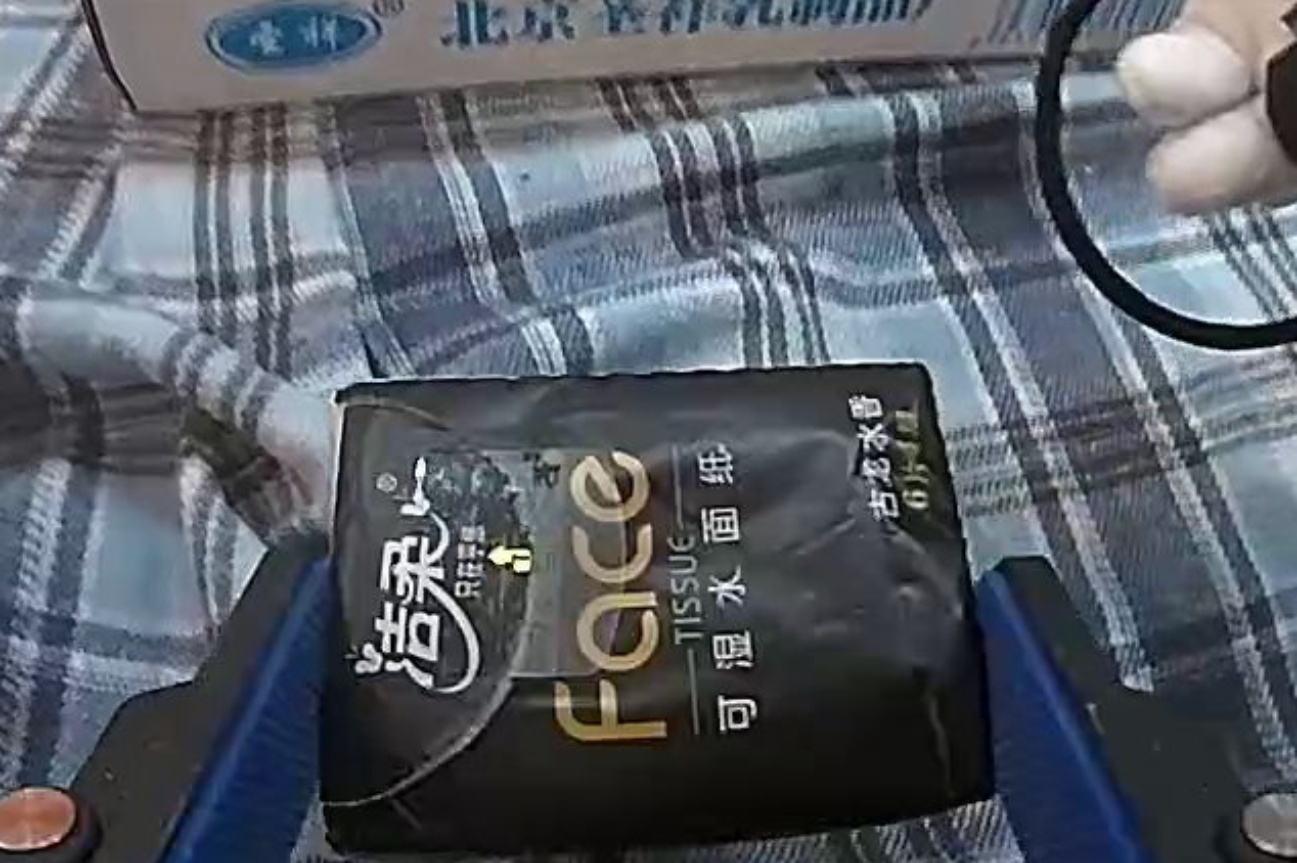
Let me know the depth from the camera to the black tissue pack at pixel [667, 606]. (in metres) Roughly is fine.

0.11 m from the camera.

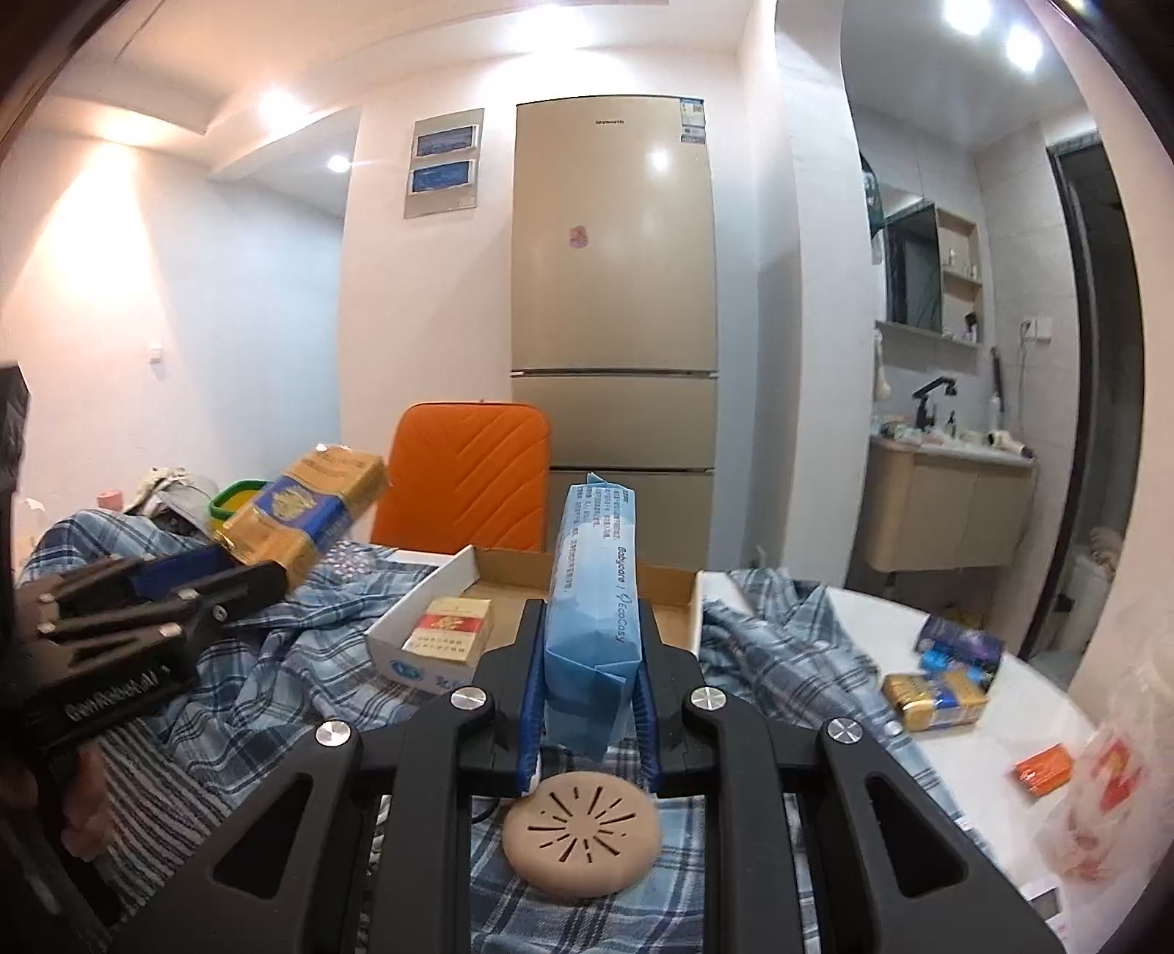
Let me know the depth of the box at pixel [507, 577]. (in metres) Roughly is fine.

0.46 m from the camera.

